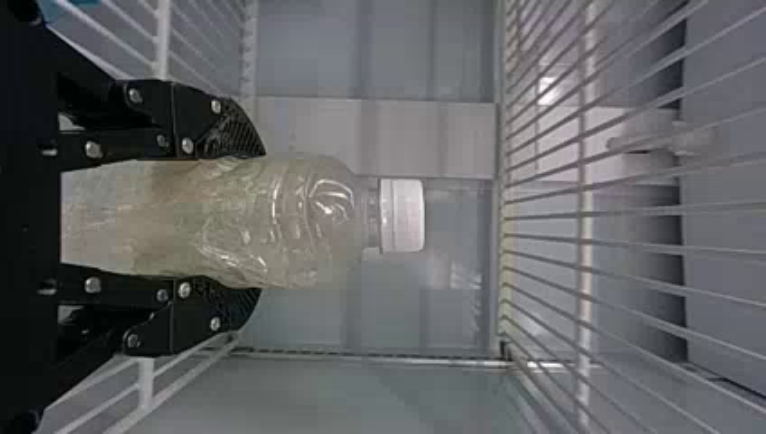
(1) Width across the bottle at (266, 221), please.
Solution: I'd put it at 4.8 cm.
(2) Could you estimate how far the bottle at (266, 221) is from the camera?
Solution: Depth: 13.7 cm.
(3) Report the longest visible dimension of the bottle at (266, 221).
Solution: I make the bottle at (266, 221) about 11.2 cm.
